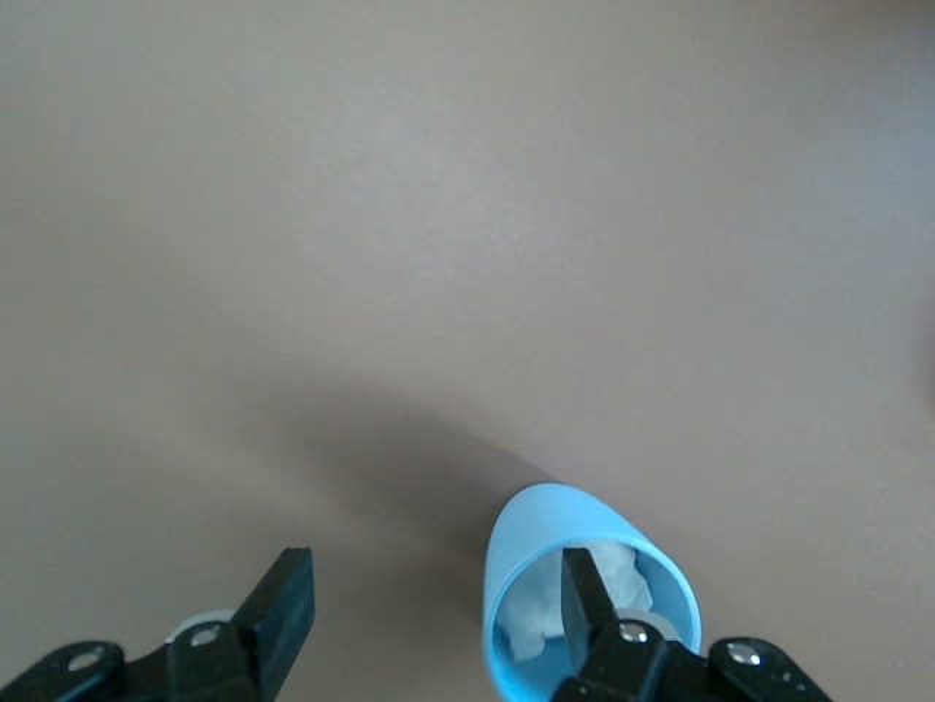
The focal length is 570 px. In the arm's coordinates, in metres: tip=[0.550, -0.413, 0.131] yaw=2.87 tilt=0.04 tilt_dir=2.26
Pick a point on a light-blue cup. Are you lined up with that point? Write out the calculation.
Light-blue cup: pixel (550, 515)
Going straight down, the gripper lands at: (444, 447)
Error right in the image ≈ 0.046 m
Error up in the image ≈ -0.014 m
Image right, in the arm's axes = (cos(yaw), sin(yaw)) = (cos(2.87), sin(2.87)) = (-0.963, 0.268)
Image up, in the arm's axes = (-sin(yaw), cos(yaw)) = (-0.268, -0.963)
Move = error right × image right + error up × image up = 0.046 × (-0.963, 0.268) + (-0.014) × (-0.268, -0.963) = (-0.041, 0.026) m
New position = tip + move = (0.550, -0.413) + (-0.041, 0.026) = (0.509, -0.387) m
Length of the move = √((-0.041)² + 0.026²) = 0.049 m
Lined up (within 0.02 m)? 0.049 ≥ 0.02, so no
